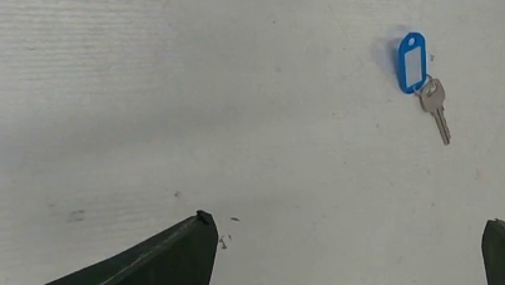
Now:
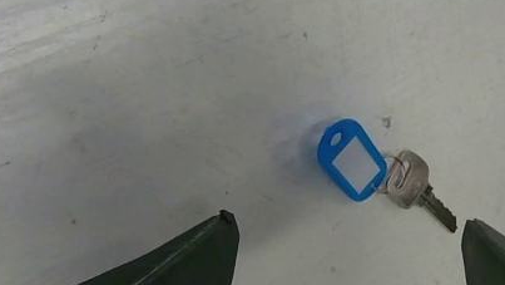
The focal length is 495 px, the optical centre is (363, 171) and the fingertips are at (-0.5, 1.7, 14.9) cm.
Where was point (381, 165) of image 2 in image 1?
[423, 77]
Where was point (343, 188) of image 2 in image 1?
[400, 80]
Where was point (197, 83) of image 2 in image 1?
out of view
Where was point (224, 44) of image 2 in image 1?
out of view
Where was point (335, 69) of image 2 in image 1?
[416, 14]
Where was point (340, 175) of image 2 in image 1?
[403, 67]
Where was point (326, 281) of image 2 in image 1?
[372, 131]
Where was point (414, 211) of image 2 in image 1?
[429, 117]
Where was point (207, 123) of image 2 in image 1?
[349, 8]
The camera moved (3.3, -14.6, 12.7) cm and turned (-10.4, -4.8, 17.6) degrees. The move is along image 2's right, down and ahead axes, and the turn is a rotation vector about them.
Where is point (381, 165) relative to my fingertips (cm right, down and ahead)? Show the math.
Same point in image 1: (423, 77)
Lens distortion: small
With the camera's turn undone = (423, 77) rotated by (10.4, 4.8, -17.6) degrees = (422, -43)
Shift in y = -43 - 165 = -208 px
Pixels from centre = -43 - 171 = -214 px
Depth = (focal length · move down - pixels from centre · move ahead) / shift = (495 · (-14.6) - (-214) · 12.7) / (-208) = (-7227 - (-2717.8)) / (-208) = -4509.2 / (-208) = 21.7 cm
Right of the camera = (x - centre x) · depth / focal length = (381 - 363) · 21.7 / 495 = 0.8 cm
Down from the camera = (y - centre y) · depth / focal length = (165 - 171) · 21.7 / 495 = -0.3 cm
From the fingertips = (right, down, depth) - fingertips = (0.8, -0.3, 21.7) - (-0.5, 1.7, 14.9) = (1.3, -2.0, 6.8) cm
Between the fingers? no
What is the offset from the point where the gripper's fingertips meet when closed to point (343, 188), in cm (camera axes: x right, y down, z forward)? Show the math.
Same point in image 1: (400, 80)
Lens distortion: small
With the camera's turn undone = (400, 80) rotated by (10.4, 4.8, -17.6) degrees = (399, -31)
Shift in y = -31 - 188 = -219 px
Pixels from centre = -31 - 171 = -202 px
Depth = (focal length · move down - pixels from centre · move ahead) / shift = (495 · (-14.6) - (-202) · 12.7) / (-219) = (-7227 - (-2565.4)) / (-219) = -4661.6 / (-219) = 21.3 cm
Right of the camera = (x - centre x) · depth / focal length = (343 - 363) · 21.3 / 495 = -0.9 cm
Down from the camera = (y - centre y) · depth / focal length = (188 - 171) · 21.3 / 495 = 0.7 cm
From the fingertips = (right, down, depth) - fingertips = (-0.9, 0.7, 21.3) - (-0.5, 1.7, 14.9) = (-0.4, -1.0, 6.4) cm
Between the fingers? no
